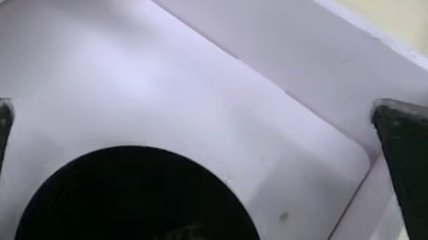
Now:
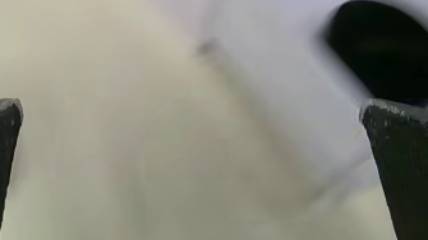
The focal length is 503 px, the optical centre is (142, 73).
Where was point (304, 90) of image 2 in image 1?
out of view
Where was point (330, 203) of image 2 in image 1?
out of view
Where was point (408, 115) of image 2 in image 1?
on the gripper
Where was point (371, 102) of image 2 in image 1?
on the gripper
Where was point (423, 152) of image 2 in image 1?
on the gripper
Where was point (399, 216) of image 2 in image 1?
on the gripper
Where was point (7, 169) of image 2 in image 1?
on the gripper
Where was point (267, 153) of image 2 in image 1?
out of view
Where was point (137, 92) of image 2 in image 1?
out of view
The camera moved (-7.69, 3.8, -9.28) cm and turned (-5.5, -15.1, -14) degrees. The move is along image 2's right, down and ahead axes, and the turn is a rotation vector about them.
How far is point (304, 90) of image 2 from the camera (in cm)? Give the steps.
Same point in image 1: out of view, so can't triangulate
Estimated depth: about 19.2 cm
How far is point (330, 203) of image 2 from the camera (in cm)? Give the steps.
Same point in image 1: out of view, so can't triangulate
Estimated depth: about 20.6 cm
